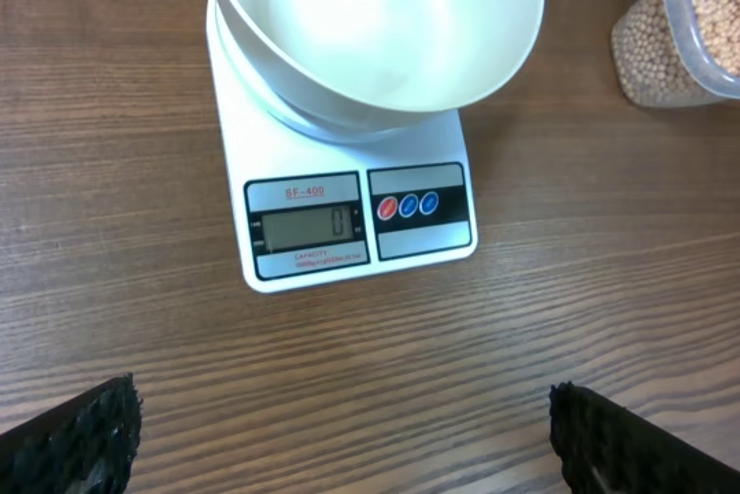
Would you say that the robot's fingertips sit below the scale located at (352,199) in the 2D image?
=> yes
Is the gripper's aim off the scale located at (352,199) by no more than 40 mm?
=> yes
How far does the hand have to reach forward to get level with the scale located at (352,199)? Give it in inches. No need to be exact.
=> around 7 in
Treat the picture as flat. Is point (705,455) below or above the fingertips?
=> below
